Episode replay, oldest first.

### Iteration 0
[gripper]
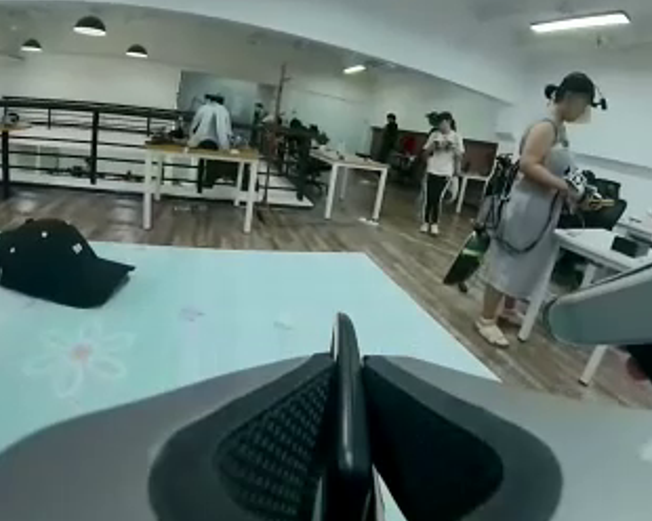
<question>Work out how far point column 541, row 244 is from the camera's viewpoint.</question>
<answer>154 centimeters</answer>
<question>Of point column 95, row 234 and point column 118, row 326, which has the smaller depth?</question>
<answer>point column 118, row 326</answer>
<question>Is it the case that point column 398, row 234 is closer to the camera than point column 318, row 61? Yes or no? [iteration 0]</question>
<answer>yes</answer>
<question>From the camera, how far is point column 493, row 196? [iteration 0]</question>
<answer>162 centimeters</answer>

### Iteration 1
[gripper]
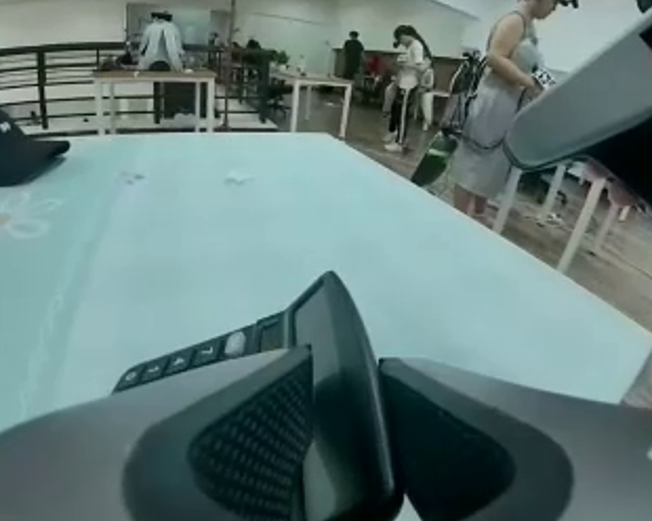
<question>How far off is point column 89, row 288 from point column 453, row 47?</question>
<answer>627 centimeters</answer>
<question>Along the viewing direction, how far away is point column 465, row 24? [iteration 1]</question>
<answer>421 centimeters</answer>
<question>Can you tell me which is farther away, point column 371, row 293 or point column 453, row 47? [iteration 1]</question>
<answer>point column 453, row 47</answer>
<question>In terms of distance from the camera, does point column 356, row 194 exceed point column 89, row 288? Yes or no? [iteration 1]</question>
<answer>yes</answer>
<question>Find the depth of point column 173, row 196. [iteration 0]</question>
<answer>349 centimeters</answer>
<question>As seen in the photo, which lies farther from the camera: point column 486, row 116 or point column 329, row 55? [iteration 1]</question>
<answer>point column 329, row 55</answer>
